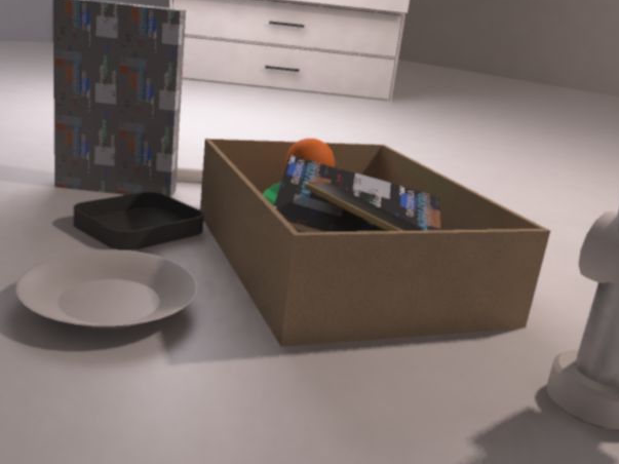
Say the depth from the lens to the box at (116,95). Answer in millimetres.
Somewhere near 984 millimetres.
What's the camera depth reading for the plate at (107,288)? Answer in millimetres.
About 710 millimetres from the camera.
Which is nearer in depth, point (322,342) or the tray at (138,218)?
The closer one is point (322,342).
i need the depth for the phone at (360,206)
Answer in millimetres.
About 750 millimetres from the camera.
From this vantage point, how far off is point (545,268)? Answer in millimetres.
955 millimetres.
